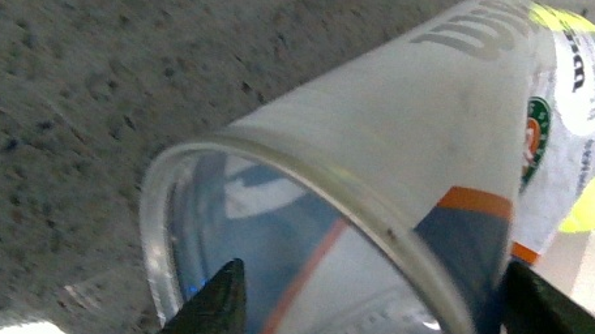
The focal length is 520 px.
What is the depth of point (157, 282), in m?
0.108
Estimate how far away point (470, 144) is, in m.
0.092
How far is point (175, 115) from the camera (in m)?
0.106
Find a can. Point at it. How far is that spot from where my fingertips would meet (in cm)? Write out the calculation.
Where the fingertips would meet: at (364, 283), depth ~ 10.2 cm
Can: at (362, 195), depth ~ 7.1 cm
Ahead = object depth - fingertip depth = 7.1 - 10.2 = -3.1 cm
Right of the fingertips ~ -0.3 cm
Down from the fingertips ~ -1.8 cm
Total distance = sqrt(ahead**2 + right**2 + down**2) = sqrt((-3.1)**2 + (-0.3)**2 + (-1.8)**2) = 3.6 cm
